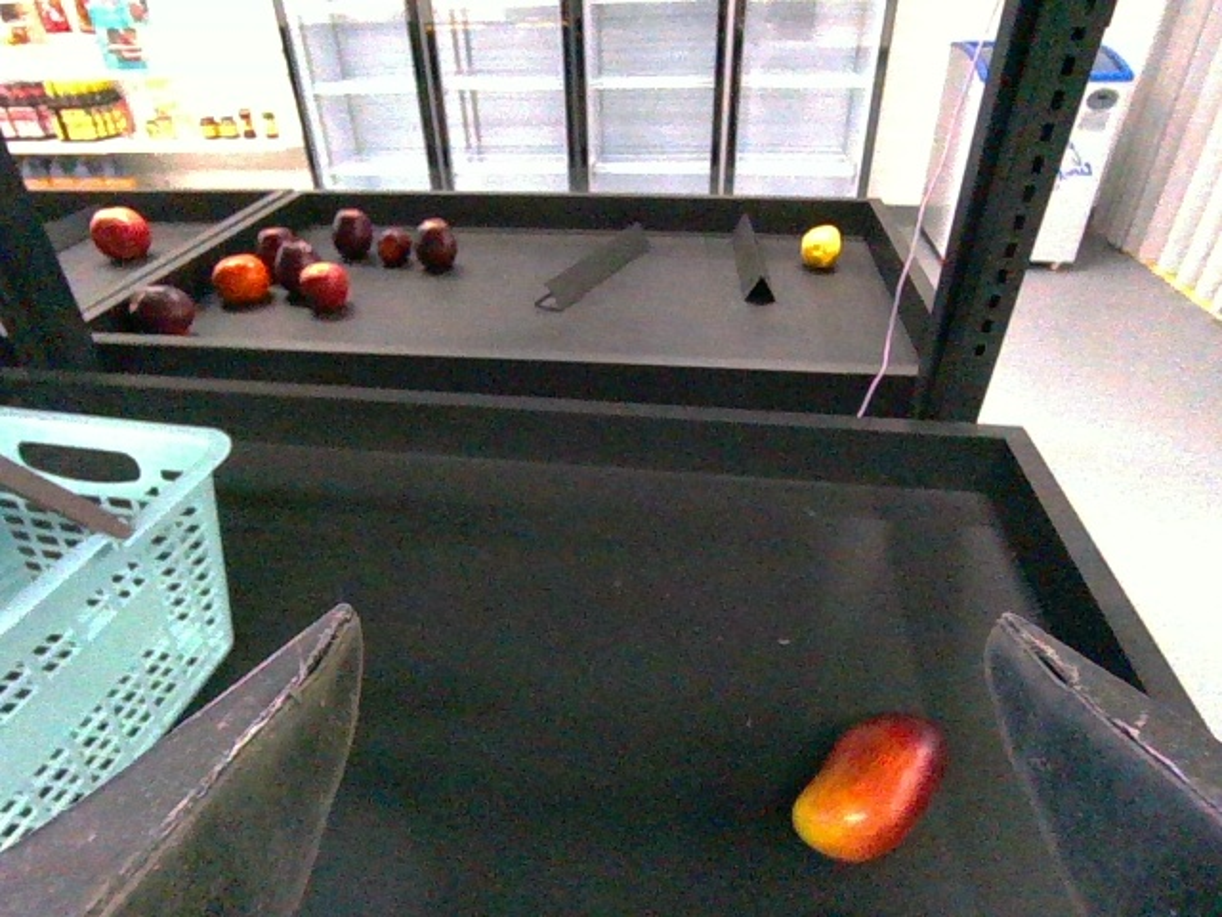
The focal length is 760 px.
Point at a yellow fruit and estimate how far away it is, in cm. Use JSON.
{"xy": [821, 243], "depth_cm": 127.6}
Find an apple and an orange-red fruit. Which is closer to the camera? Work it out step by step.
Apple: at (121, 234), depth ≈ 141.1 cm
Orange-red fruit: at (871, 791), depth ≈ 45.1 cm
Comparison: 45.1 < 141.1
Closer to the camera: orange-red fruit
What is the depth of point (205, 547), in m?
0.533
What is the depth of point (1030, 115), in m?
0.607
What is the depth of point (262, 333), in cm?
113.8
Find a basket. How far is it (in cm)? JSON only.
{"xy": [117, 629], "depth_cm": 46.6}
